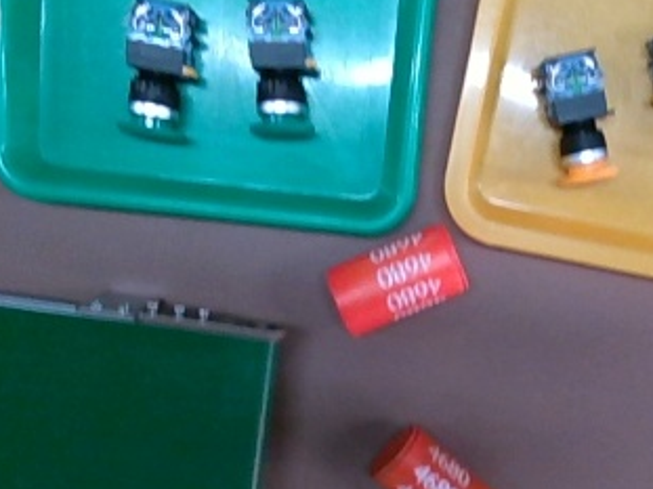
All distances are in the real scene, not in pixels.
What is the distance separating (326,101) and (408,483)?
24.7cm

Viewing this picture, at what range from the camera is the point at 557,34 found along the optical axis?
0.512 m

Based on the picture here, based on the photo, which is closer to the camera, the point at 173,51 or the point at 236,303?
the point at 173,51

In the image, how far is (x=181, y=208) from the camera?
0.521 meters

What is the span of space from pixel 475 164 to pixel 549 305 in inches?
4.23

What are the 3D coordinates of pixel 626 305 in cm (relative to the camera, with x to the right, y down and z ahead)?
(20.2, 4.0, 52.6)

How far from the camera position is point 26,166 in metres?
0.530

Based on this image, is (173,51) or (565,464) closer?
(173,51)

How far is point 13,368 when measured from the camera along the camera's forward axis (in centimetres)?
48.5

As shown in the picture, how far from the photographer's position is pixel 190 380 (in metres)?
0.481

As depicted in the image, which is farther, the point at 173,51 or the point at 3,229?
the point at 3,229

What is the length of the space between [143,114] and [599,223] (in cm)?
29.0

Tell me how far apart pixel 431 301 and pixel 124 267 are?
198 millimetres

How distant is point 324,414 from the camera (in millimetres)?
549

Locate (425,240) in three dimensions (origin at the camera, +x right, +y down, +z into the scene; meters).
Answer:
(0.061, -0.002, 0.502)

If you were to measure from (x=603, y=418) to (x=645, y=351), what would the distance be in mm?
55

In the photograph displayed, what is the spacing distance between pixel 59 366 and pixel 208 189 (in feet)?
0.451

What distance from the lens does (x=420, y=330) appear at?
1.769 ft

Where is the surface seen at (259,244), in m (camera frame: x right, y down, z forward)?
(-0.041, 0.001, 0.541)

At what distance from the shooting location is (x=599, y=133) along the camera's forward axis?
1.623ft

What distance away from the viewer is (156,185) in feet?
1.744
